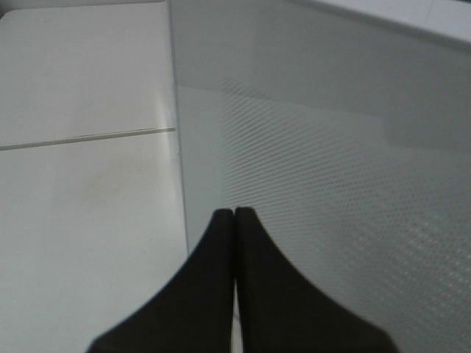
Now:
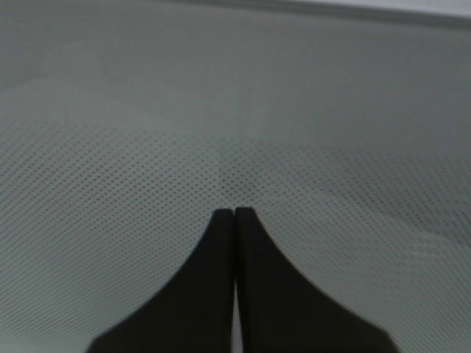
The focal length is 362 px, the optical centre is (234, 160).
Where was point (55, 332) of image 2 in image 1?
hidden
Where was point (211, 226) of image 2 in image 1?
on the gripper
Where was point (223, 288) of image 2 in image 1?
on the gripper
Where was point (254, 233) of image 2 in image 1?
on the gripper
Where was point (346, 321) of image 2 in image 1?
on the gripper
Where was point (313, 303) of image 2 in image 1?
on the gripper
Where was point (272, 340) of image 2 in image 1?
on the gripper
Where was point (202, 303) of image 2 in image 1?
on the gripper
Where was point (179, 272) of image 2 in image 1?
on the gripper
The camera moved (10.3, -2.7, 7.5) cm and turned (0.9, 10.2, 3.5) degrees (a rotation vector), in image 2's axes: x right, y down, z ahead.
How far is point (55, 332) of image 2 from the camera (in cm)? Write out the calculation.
Match in image 1: hidden, so can't triangulate
Depth ~ 23.8 cm
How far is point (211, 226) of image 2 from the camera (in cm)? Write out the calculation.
Match in image 1: it moves with the camera, so can't triangulate
Depth ~ 10.4 cm
